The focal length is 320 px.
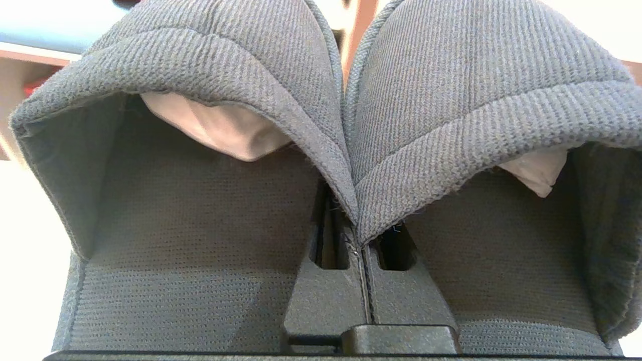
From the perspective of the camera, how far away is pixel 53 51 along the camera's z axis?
2.101 feet

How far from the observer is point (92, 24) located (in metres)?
0.615

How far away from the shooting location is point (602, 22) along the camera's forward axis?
0.560m

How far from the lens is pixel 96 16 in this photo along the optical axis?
23.89 inches

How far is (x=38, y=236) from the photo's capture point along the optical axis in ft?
2.641

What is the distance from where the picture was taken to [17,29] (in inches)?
24.45

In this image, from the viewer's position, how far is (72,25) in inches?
24.30

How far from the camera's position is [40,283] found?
727 mm
